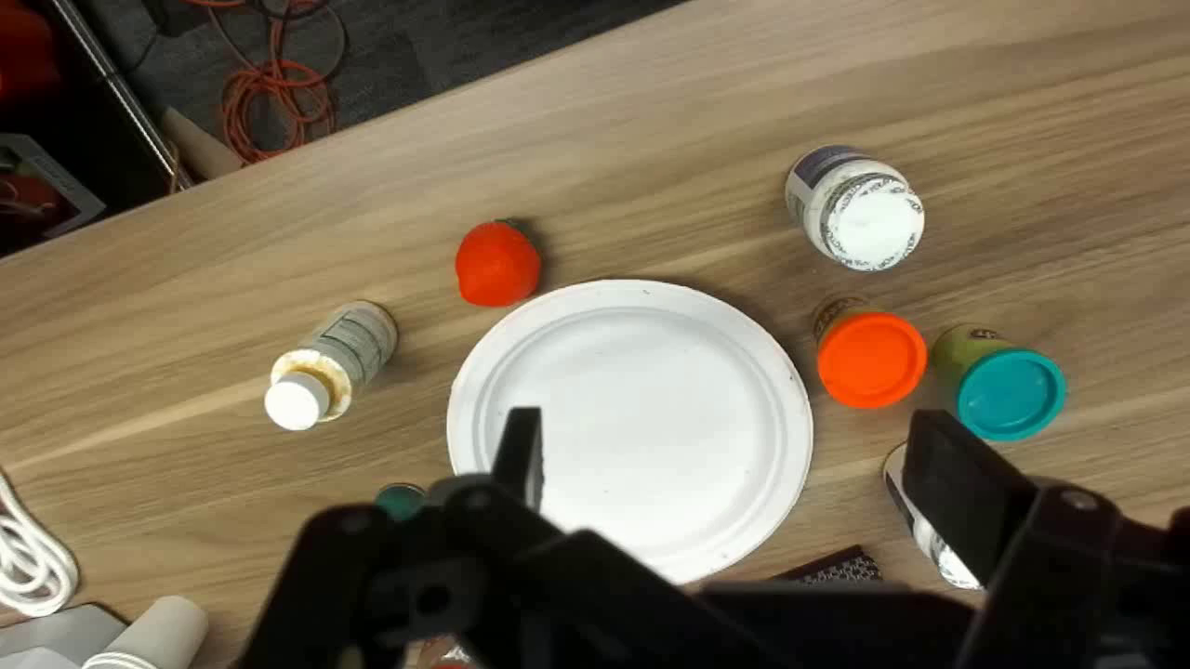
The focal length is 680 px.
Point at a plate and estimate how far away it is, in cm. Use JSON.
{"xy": [658, 379], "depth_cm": 41.1}
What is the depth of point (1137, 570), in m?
0.11
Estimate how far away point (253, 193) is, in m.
0.39
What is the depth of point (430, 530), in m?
0.11
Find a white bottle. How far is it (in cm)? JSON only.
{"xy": [852, 203], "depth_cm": 28.1}
